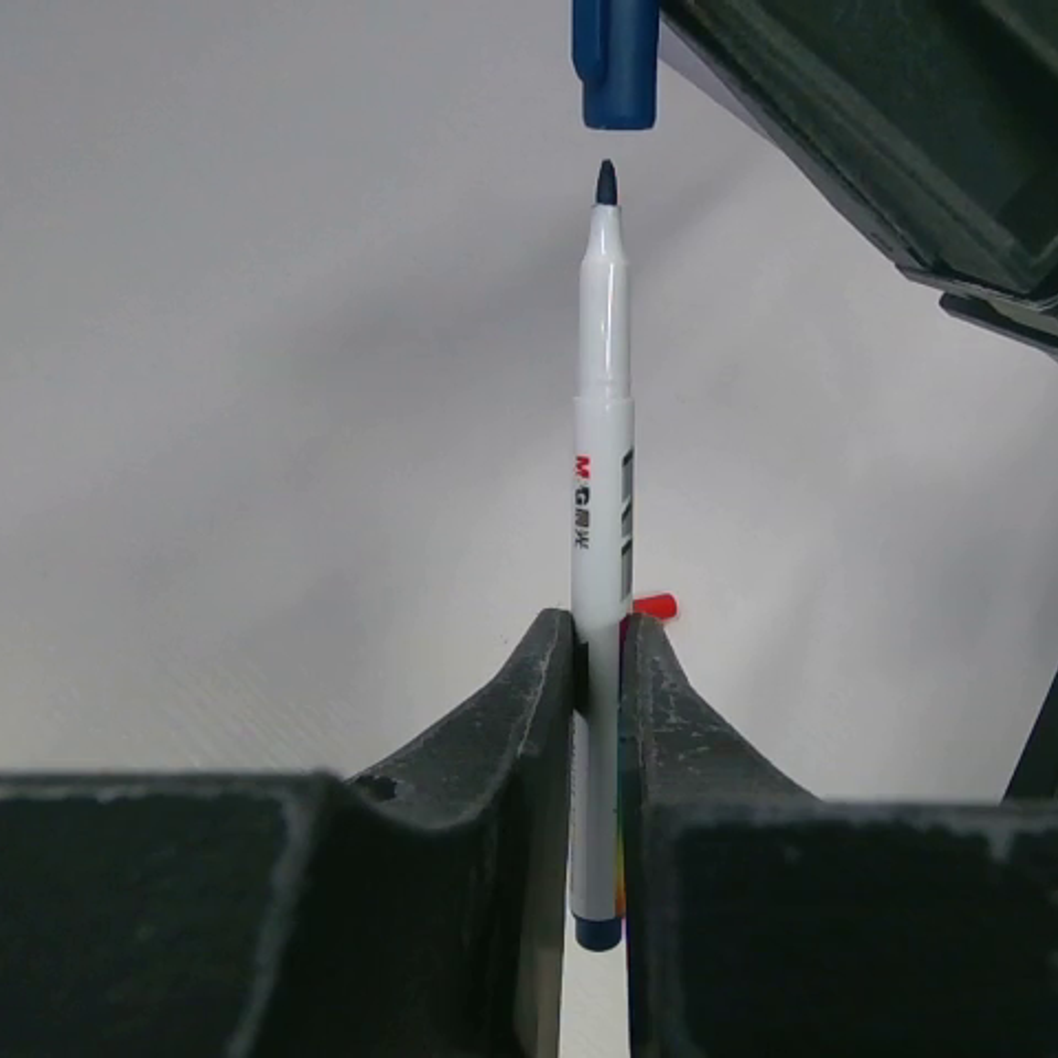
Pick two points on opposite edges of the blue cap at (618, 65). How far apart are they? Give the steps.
Physical size ≈ 1.2 cm
Edge pixels: (574, 65), (655, 65)
Size in pixels = 655 - 574 = 81 px
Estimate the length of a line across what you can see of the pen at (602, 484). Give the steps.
Physical size ≈ 13.1 cm
Edge pixels: (595, 948), (608, 162)
Size in pixels = √((608 - 595)² + (948 - 162)²) = 786 px
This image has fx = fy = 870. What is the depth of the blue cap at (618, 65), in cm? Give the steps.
Depth = focal length × physical size / size in pixels = 870 × 1.2 / 81 = 12.9 cm
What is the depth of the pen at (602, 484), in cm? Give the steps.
Depth = focal length × physical size / size in pixels = 870 × 13.1 / 786 = 14.5 cm
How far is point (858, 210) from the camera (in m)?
0.146
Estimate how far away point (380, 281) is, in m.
0.415
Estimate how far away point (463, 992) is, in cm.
6.5
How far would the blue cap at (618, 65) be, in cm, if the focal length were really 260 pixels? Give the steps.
Depth = focal length × physical size / size in pixels = 260 × 1.2 / 81 = 3.9 cm
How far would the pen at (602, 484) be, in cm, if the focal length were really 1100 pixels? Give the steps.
Depth = focal length × physical size / size in pixels = 1100 × 13.1 / 786 = 18.3 cm
